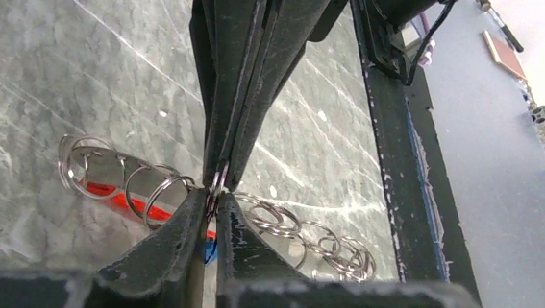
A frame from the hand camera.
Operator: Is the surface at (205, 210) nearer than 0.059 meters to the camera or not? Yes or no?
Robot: no
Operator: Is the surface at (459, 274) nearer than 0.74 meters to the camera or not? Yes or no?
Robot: yes
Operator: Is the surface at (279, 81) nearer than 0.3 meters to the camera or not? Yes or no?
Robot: yes
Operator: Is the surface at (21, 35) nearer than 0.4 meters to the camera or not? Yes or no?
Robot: yes
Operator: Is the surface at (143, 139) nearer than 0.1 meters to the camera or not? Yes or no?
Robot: no
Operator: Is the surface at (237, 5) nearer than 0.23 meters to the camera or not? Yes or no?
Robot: yes
